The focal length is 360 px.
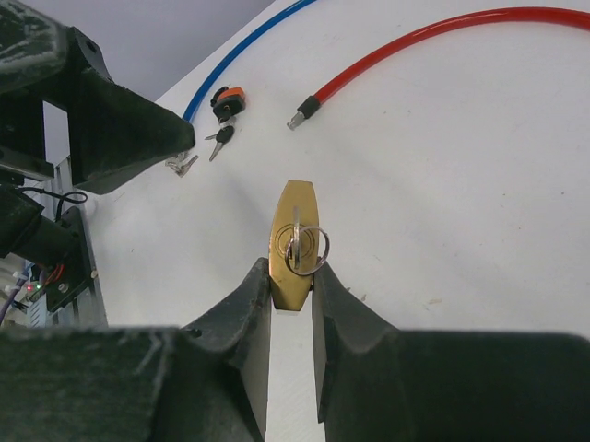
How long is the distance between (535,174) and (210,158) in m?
0.381

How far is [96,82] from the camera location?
0.194 metres

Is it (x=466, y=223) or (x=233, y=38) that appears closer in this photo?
(x=466, y=223)

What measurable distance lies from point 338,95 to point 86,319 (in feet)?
1.381

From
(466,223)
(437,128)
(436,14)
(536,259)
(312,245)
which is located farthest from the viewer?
(436,14)

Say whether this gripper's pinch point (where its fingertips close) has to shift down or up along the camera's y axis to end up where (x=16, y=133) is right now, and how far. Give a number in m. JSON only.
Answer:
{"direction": "up", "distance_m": 0.067}

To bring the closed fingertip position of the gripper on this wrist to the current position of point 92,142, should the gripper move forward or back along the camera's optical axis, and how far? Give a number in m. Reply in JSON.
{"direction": "forward", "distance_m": 0.042}

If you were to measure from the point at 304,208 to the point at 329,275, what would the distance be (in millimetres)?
26

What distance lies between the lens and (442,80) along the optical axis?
15.21 inches

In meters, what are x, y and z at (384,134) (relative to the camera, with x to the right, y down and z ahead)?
(0.094, -0.094, 0.381)

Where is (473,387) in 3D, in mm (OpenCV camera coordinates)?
(16, 14, 31)

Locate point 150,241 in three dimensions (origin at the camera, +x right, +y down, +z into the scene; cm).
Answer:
(-18.7, 2.3, 45.9)

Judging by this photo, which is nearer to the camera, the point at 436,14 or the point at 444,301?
the point at 444,301

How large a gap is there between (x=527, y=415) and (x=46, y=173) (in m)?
0.233

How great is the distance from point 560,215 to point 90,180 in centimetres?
31.1

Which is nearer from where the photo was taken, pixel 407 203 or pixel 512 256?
pixel 512 256

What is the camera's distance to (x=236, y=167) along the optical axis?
0.464 metres

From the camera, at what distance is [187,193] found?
0.480 meters

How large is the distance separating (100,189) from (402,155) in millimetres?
269

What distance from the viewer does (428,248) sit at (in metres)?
0.291

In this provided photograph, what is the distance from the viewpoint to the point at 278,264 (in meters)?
0.125

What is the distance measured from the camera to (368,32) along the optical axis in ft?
1.649

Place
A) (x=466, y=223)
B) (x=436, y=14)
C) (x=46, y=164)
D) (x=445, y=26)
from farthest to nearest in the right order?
1. (x=436, y=14)
2. (x=445, y=26)
3. (x=466, y=223)
4. (x=46, y=164)

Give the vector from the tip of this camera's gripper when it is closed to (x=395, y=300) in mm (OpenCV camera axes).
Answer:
(78, 43, 130)

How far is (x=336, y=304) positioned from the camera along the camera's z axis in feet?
0.310

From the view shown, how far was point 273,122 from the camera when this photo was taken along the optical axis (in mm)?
483

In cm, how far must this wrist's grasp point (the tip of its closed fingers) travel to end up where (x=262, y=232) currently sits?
23.5
